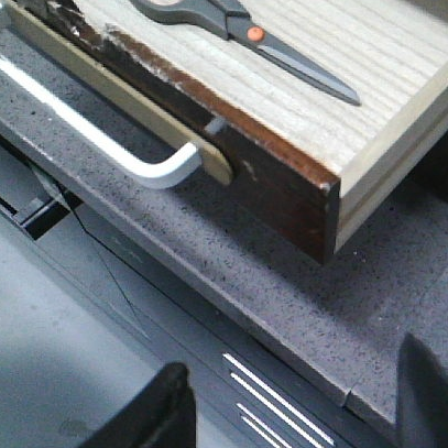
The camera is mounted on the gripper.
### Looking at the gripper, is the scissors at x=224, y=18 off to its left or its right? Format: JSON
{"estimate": "left"}

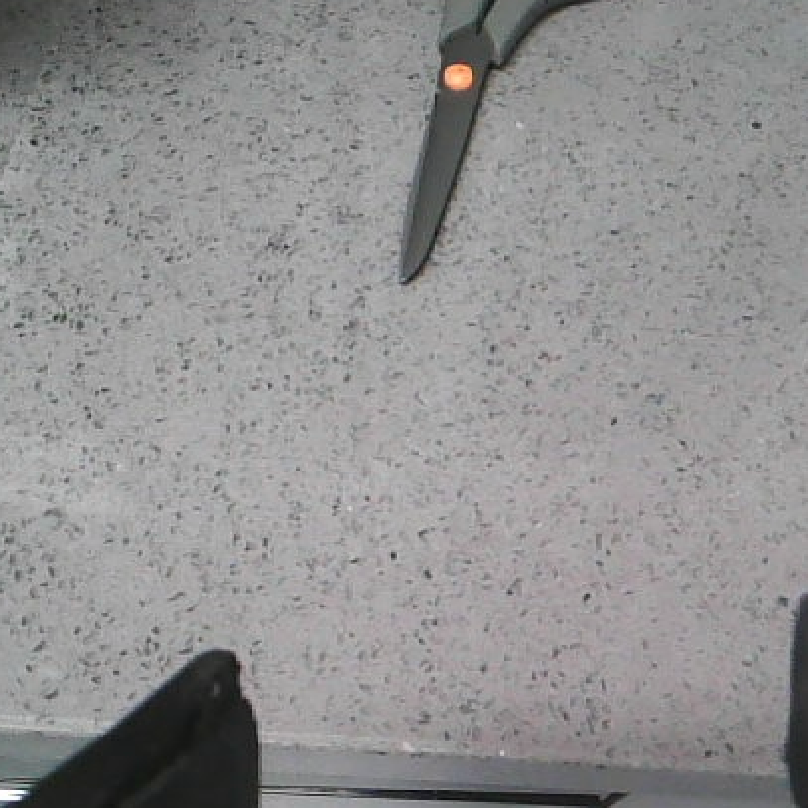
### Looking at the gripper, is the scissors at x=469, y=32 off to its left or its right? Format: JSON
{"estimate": "left"}

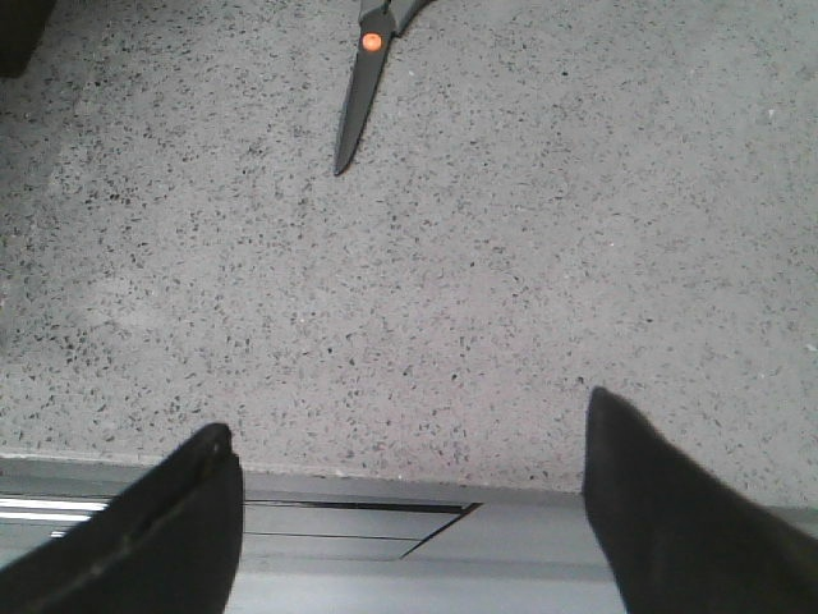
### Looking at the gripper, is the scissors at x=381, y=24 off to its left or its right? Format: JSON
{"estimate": "left"}

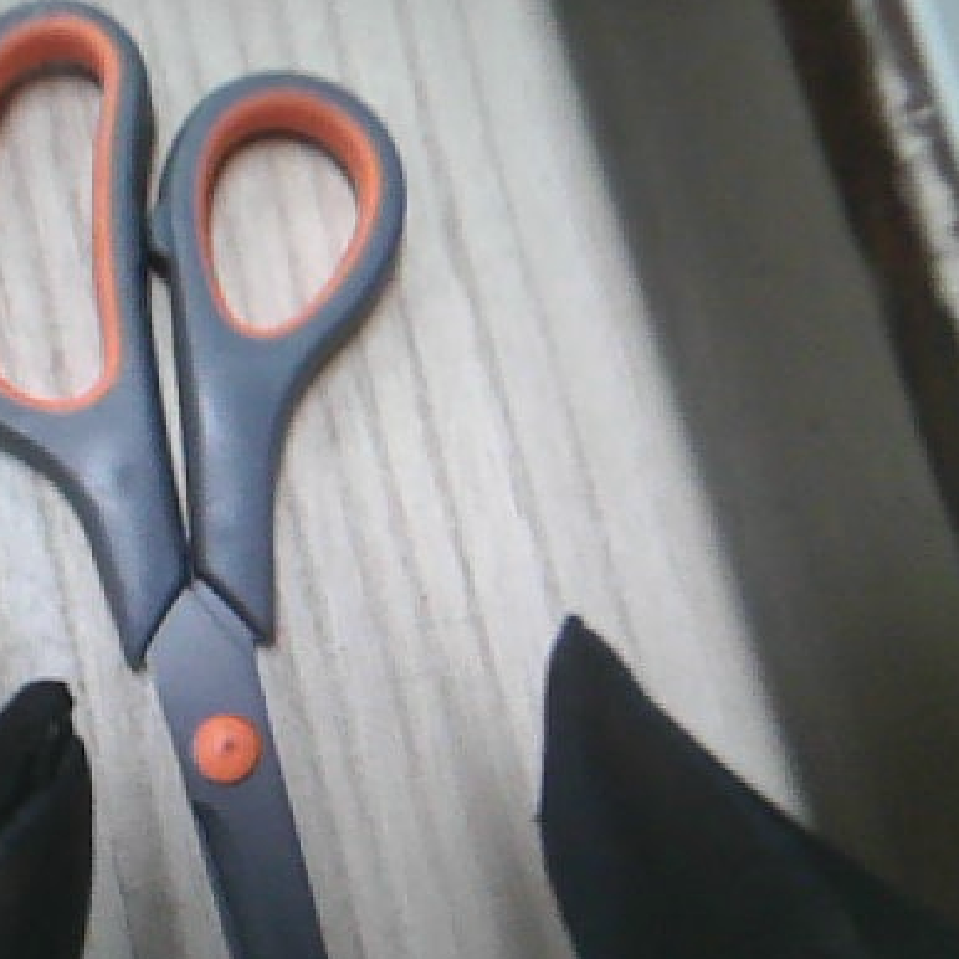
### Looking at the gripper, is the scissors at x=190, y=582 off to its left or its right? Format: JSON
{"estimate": "left"}

